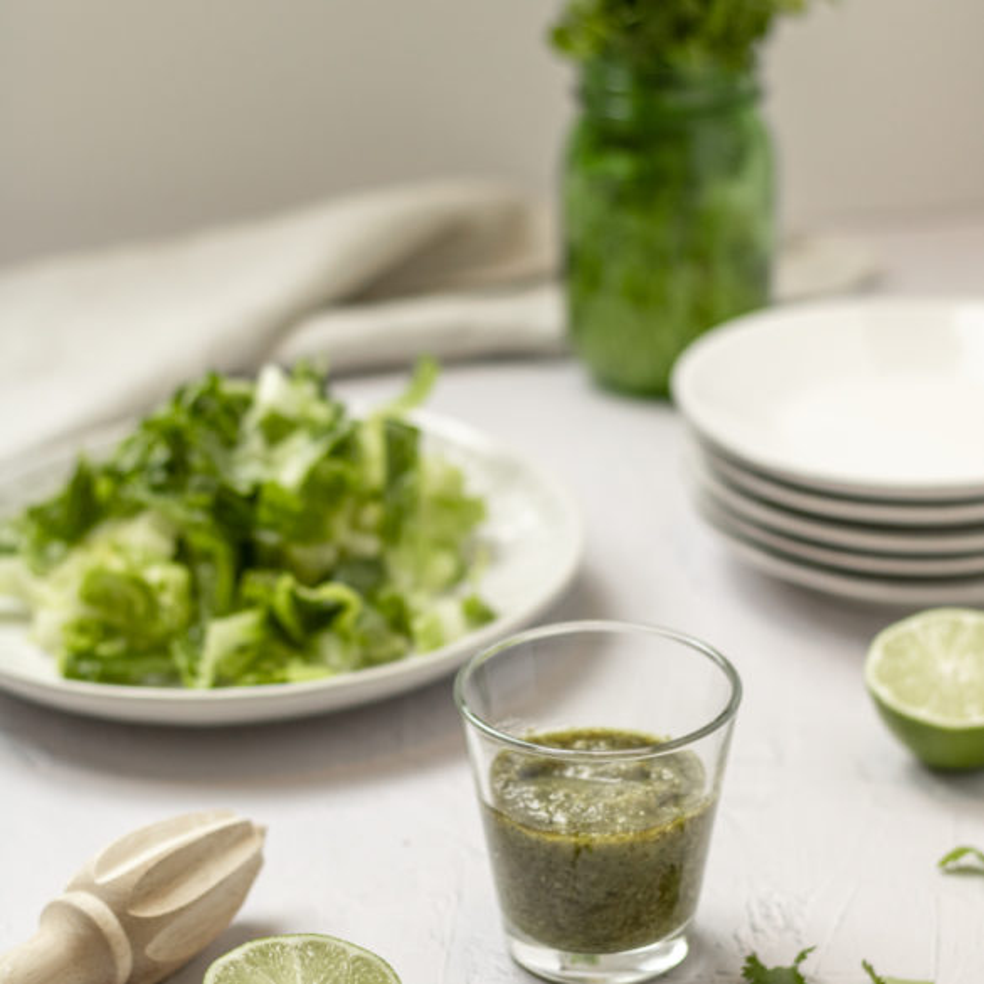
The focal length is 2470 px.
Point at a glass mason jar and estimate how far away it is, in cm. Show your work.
Location: (663, 216)
Edges: (636, 391), (687, 71)
Span in pixels = √((687 - 636)² + (391 - 71)²) = 324 px
Actual span ≈ 13.4 cm
Distance from the camera = focal length · actual span / span in pixels = 2470 · 13.4 / 324 = 102.2 cm
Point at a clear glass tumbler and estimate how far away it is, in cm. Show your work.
Location: (599, 791)
Edges: (596, 983), (599, 623)
Span in pixels = √((599 - 596)² + (983 - 623)²) = 360 px
Actual span ≈ 9.3 cm
Distance from the camera = focal length · actual span / span in pixels = 2470 · 9.3 / 360 = 63.8 cm
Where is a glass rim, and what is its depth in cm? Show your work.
Location: (609, 629)
Edges: (454, 687), (740, 687)
Span in pixels = 740 - 454 = 286 px
Actual span ≈ 7.6 cm
Distance from the camera = focal length · actual span / span in pixels = 2470 · 7.6 / 286 = 65.6 cm
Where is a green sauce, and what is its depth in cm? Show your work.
Location: (597, 841)
Edges: (488, 838), (707, 845)
Span in pixels = √((707 - 488)² + (845 - 838)²) = 219 px
Actual span ≈ 5.6 cm
Distance from the camera = focal length · actual span / span in pixels = 2470 · 5.6 / 219 = 63.2 cm
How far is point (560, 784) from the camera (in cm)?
63.6
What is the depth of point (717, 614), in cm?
85.4
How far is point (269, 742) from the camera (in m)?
0.77
